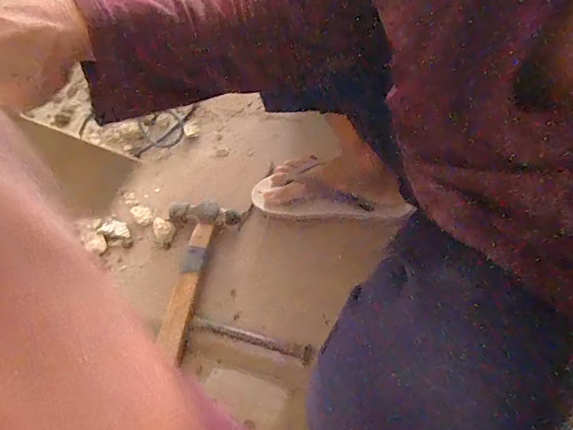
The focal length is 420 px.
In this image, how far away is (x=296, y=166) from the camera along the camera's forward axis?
68.6 cm

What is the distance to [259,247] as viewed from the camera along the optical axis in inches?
25.42

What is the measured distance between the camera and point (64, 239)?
2.096ft

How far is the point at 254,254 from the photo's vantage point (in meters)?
0.643

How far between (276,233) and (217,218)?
93 mm

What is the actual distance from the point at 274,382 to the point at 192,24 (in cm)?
44.2

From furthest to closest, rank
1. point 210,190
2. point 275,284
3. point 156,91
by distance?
point 210,190 → point 275,284 → point 156,91

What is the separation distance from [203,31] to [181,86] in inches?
2.21

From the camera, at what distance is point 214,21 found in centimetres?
35.1

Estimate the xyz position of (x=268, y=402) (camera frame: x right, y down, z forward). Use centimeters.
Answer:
(-2.3, 24.1, 54.6)

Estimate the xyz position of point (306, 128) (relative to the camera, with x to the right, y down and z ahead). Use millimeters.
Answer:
(35, -153, 747)

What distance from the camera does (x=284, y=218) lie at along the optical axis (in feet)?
2.148

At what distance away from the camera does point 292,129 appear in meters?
0.751

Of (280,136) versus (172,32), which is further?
(280,136)

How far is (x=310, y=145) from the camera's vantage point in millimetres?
733

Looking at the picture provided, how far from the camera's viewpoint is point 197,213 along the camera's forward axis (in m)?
0.655

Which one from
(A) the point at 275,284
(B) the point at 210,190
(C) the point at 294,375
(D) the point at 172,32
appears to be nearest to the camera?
(D) the point at 172,32

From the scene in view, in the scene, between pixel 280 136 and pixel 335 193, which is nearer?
pixel 335 193

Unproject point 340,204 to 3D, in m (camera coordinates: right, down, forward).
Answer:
(0.084, -0.016, 0.656)

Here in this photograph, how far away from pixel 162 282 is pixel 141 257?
0.057 meters

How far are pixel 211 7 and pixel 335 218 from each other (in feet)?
1.244

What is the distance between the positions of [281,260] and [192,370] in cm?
19.9

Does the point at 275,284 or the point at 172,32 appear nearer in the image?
the point at 172,32
